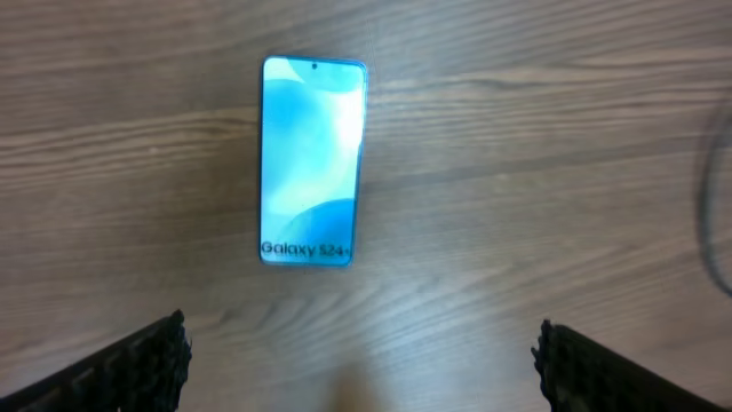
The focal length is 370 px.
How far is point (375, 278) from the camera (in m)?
0.319
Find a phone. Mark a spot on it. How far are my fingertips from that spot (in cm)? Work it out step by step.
Where the fingertips would meet: pixel (363, 338), depth: about 9.5 cm
Phone: pixel (313, 87), depth: about 26.9 cm
Ahead = object depth - fingertip depth = 26.9 - 9.5 = 17.4 cm
Right of the fingertips: about -3.8 cm
Down from the fingertips: about -12.0 cm
Total distance = sqrt(ahead^2 + right^2 + down^2) = sqrt(17.4^2 + (-3.8)^2 + (-12.0)^2) = 21.5 cm
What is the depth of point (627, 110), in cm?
30.2
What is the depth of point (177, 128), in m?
0.278
